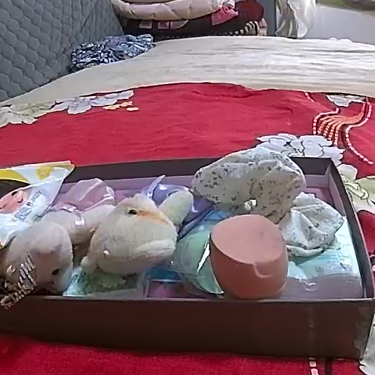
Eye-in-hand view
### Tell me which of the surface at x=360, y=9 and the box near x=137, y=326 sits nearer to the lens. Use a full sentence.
Weighing the surface at x=360, y=9 against the box near x=137, y=326 for camera distance, the nearer is the box near x=137, y=326.

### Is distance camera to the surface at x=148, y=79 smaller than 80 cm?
no

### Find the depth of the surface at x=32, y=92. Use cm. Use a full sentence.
The estimated depth of the surface at x=32, y=92 from the camera is 114.5 cm.

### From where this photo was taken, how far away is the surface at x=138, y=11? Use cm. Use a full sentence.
From the viewpoint of this photo, the surface at x=138, y=11 is 188.1 cm away.

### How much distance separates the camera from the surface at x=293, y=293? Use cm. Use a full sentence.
From the lens, the surface at x=293, y=293 is about 22.7 cm away.

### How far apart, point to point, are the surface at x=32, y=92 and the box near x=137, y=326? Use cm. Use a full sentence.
The segment joining the surface at x=32, y=92 and the box near x=137, y=326 has a length of 106.7 cm.

